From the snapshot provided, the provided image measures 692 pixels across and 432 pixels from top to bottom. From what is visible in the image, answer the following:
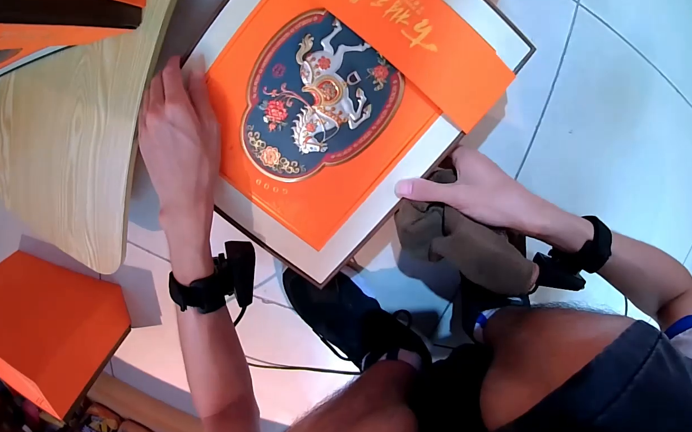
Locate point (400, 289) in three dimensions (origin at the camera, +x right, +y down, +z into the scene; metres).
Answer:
(0.082, 0.112, 0.511)

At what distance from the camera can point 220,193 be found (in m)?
0.349

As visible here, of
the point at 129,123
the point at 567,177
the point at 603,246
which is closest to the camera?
the point at 603,246

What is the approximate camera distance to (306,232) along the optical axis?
1.199ft

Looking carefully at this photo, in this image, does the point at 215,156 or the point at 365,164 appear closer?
the point at 215,156

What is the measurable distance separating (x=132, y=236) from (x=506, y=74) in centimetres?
59.1

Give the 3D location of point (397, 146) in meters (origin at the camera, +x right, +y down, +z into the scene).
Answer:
(0.049, -0.067, 0.326)

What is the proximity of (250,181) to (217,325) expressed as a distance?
0.153 metres

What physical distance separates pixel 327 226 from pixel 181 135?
0.566 feet

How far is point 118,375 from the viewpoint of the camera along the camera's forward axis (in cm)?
63.7

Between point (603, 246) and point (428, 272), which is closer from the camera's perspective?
point (603, 246)

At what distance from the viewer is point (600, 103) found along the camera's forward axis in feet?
1.291

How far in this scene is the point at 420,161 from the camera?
332 mm

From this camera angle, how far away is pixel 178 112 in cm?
27.0

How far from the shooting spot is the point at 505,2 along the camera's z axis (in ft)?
1.155

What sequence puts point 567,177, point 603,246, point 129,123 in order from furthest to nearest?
point 567,177
point 129,123
point 603,246

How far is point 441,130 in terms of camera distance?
0.318 meters

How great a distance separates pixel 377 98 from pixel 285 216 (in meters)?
0.153

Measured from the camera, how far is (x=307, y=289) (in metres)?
0.452

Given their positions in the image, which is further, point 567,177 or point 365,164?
point 567,177

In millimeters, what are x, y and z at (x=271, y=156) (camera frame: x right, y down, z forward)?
(-74, -59, 335)

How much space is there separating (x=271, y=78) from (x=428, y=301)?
0.398 metres

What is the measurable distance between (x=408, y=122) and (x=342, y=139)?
65mm
